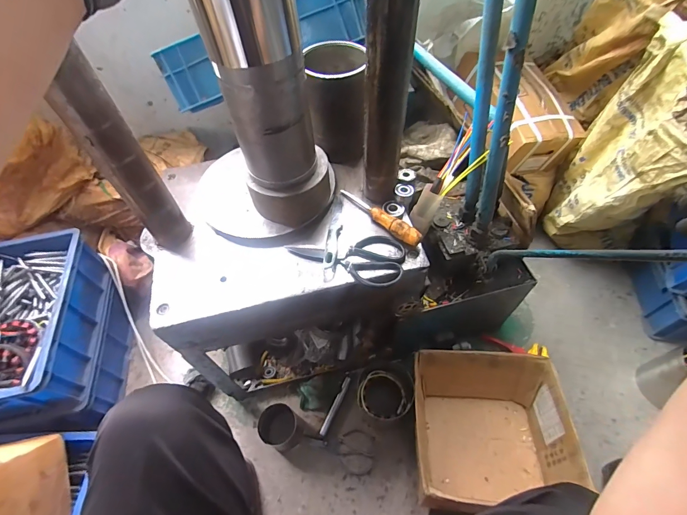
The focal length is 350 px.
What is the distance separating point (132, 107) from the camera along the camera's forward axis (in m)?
1.008

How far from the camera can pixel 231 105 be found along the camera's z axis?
1.533ft

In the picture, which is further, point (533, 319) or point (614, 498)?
point (533, 319)

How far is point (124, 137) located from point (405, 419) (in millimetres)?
802

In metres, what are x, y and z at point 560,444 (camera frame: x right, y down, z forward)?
(0.443, 0.383, 0.706)

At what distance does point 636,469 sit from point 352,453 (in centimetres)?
66.9

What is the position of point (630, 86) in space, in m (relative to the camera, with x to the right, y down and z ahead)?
(0.683, -0.407, 0.821)

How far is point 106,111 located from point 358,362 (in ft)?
2.465

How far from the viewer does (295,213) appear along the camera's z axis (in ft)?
1.934

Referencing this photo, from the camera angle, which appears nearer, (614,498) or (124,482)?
(614,498)

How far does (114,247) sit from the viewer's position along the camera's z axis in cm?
100.2

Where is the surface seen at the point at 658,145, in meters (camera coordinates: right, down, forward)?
(0.628, -0.223, 0.690)

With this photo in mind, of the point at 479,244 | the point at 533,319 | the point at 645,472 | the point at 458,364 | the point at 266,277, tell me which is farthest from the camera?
the point at 533,319

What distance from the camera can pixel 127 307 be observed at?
39.05 inches

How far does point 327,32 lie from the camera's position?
71.1 centimetres

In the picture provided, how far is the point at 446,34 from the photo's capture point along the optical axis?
1061mm

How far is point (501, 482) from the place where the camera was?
2.455ft

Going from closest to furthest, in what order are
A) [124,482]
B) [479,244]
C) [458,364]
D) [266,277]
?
[124,482]
[266,277]
[479,244]
[458,364]

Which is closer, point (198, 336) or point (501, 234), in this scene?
point (198, 336)

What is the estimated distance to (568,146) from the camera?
1.040 m

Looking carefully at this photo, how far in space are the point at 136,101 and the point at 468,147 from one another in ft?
3.083

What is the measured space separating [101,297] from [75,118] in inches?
25.72

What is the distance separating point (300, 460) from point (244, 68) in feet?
2.690
